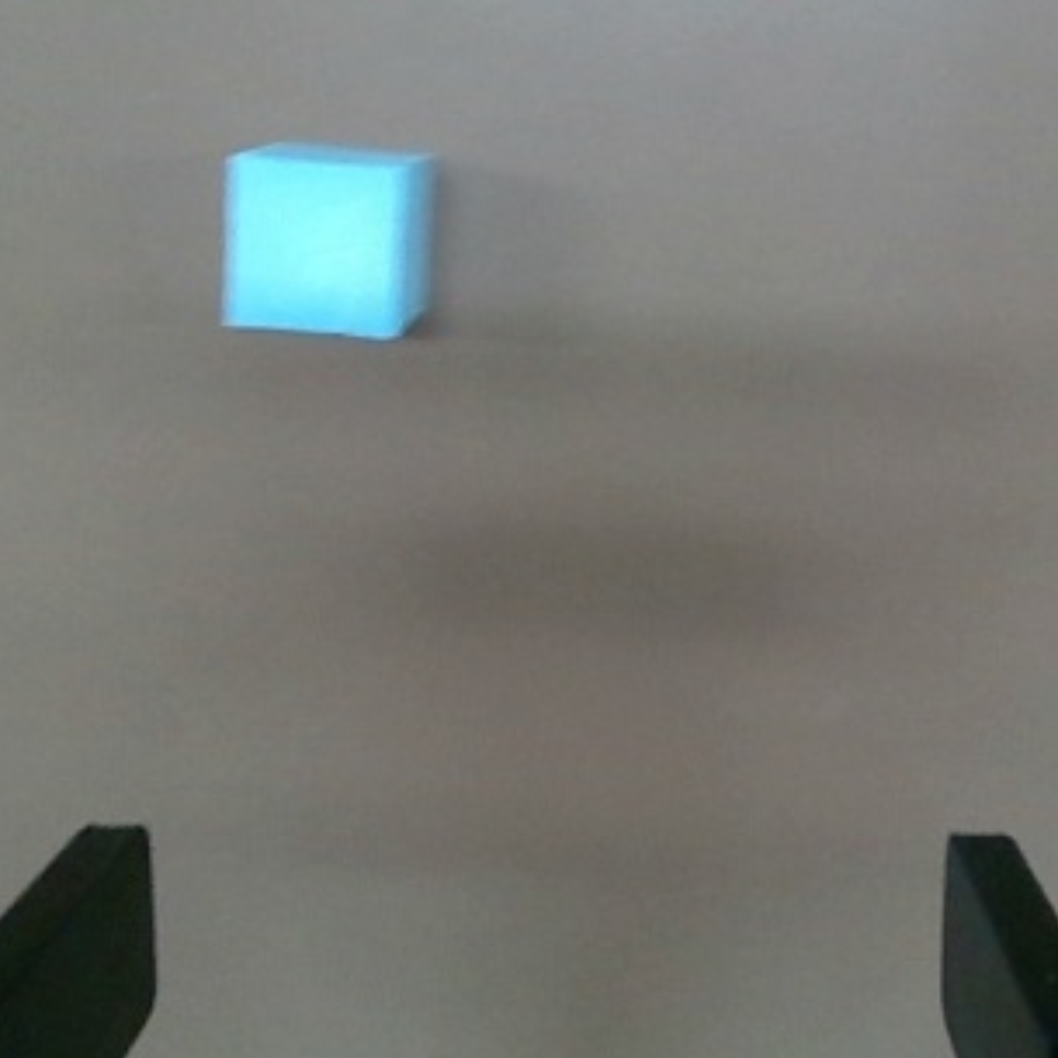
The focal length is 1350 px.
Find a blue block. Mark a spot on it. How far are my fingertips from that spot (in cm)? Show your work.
Where the fingertips would meet: pixel (554, 859), depth ≈ 16.4 cm
Blue block: pixel (331, 223), depth ≈ 47.2 cm
Forward = object depth - fingertip depth = 47.2 - 16.4 = 30.8 cm
Right of the fingertips ≈ -9.7 cm
Down from the fingertips ≈ -10.7 cm
Straight-line distance = √(forward² + right² + down²) = √(30.8² + (-9.7)² + (-10.7)²) = 34.0 cm
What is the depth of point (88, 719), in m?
0.57
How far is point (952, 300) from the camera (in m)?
0.53
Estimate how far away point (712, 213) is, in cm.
52.1
